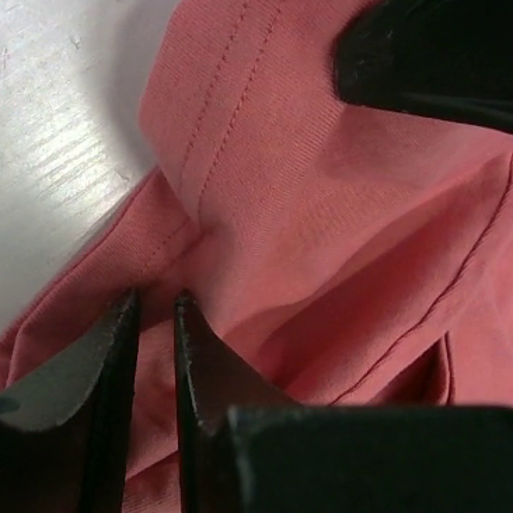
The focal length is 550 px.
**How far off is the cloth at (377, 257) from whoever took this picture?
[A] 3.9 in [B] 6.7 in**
[B] 6.7 in

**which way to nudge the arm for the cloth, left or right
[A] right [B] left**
[A] right

